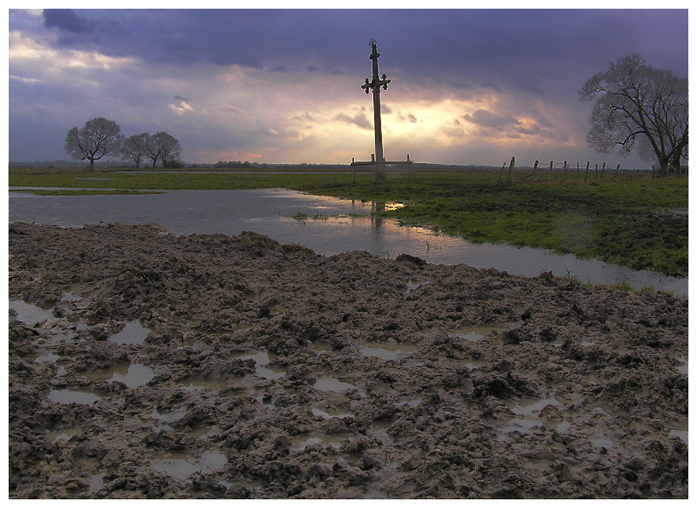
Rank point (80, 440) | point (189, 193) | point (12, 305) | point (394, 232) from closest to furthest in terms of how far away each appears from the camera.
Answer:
point (80, 440), point (12, 305), point (394, 232), point (189, 193)

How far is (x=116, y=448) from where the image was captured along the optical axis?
3.03 metres

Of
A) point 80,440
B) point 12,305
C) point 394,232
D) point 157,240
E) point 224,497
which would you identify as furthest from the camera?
point 394,232

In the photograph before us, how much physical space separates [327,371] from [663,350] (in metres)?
3.26

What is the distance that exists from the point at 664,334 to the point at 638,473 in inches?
104

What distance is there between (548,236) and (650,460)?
346 inches

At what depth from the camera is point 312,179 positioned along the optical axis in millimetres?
47562

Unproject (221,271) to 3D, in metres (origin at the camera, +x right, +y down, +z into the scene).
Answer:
(-1.96, 0.27, 7.29)

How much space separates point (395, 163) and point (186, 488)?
107ft

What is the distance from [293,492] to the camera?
8.74ft

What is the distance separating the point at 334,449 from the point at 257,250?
6.36m

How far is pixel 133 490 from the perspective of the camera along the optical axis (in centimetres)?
268

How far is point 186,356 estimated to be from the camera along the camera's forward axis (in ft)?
14.7

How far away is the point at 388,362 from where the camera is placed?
14.3 feet

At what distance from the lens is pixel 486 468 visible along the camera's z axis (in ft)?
9.25

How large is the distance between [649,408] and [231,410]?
3.12 meters

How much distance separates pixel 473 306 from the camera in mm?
5934

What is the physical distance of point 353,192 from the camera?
26.3 metres

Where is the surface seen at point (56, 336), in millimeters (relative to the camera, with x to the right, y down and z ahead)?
(-3142, 888, 5086)

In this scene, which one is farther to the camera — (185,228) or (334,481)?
(185,228)

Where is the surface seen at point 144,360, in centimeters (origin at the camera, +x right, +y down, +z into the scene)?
(-195, 102, 451)

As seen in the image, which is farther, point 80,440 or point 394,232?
point 394,232

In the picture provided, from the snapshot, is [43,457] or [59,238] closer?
[43,457]
